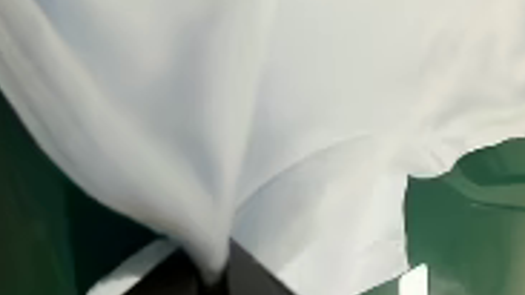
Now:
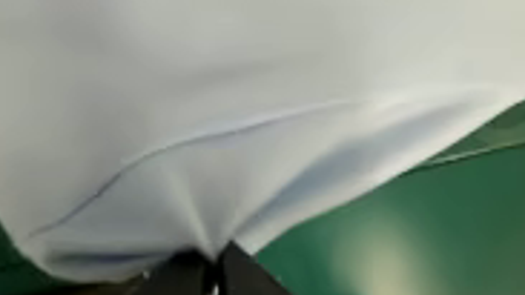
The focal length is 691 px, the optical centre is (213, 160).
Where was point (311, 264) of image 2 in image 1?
out of view
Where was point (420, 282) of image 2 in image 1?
out of view
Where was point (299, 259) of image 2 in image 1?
out of view
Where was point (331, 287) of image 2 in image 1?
out of view
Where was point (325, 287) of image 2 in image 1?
out of view
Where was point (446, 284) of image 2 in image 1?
out of view
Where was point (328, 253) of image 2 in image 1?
out of view
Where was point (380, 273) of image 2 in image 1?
out of view
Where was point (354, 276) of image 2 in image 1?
out of view
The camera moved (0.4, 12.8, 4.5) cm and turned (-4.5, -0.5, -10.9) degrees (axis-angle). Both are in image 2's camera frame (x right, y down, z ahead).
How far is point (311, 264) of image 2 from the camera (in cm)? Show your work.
In image 1: out of view, so can't triangulate
Depth: about 38.5 cm
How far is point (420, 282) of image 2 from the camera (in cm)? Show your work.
In image 1: out of view, so can't triangulate
Depth: about 42.8 cm
